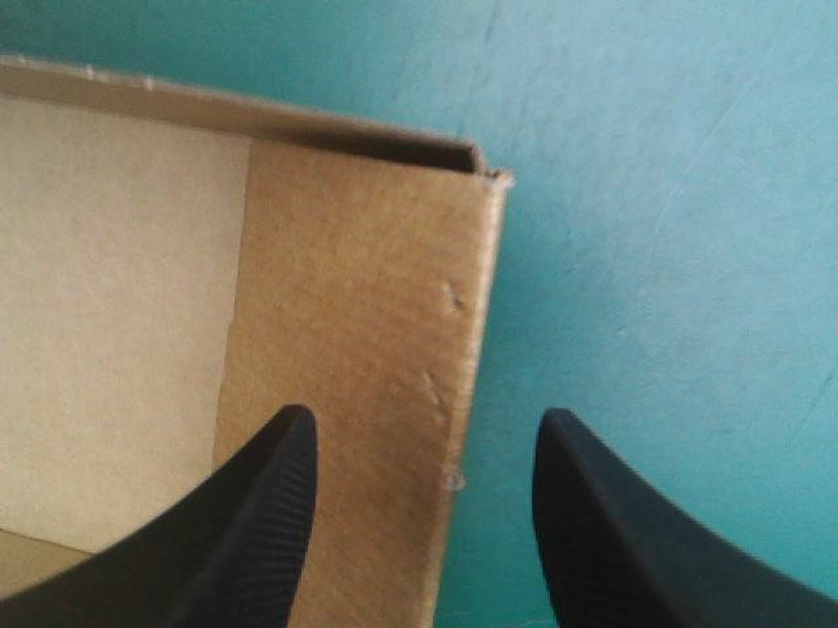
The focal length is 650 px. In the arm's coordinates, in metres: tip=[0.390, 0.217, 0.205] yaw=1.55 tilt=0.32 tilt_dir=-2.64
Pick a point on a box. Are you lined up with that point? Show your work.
Box: pixel (223, 258)
Going straight down, the gripper lands at: (433, 434)
Offset right in the image ≈ -0.095 m
Offset up in the image ≈ 0.029 m
Image right, in the arm's axes = (cos(yaw), sin(yaw)) = (cos(1.55), sin(1.55)) = (0.021, 1.000)
Image up, in the arm's axes = (-sin(yaw), cos(yaw)) = (-1.000, 0.021)
Move = offset right · image right + offset up · image up = -0.095 · (0.021, 1.000) + 0.029 · (-1.000, 0.021) = (-0.031, -0.094) m
Goal = tip + move = (0.390, 0.217) + (-0.031, -0.094) = (0.359, 0.123) m
Distance to move = √((-0.031)² + (-0.094)²) = 0.099 m
Lined up (within 0.02 m)? 0.099 ≥ 0.02, so no
